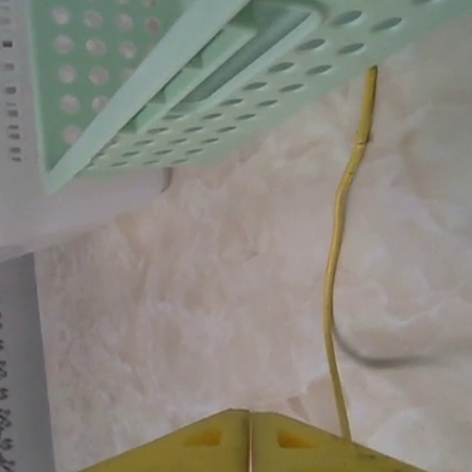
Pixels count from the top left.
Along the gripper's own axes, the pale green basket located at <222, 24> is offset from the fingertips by 0.01 m left, 0.06 m up and 0.05 m forward.
